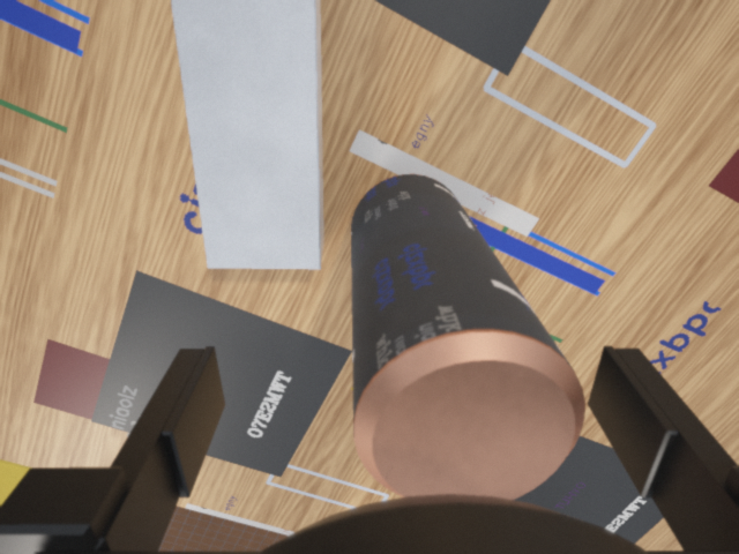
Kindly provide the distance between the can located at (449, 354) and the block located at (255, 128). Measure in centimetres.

11.9

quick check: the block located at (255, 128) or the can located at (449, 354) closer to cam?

can

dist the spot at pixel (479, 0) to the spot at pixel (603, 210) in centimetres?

11.0

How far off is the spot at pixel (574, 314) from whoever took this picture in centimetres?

25.0

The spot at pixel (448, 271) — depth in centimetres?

12.0

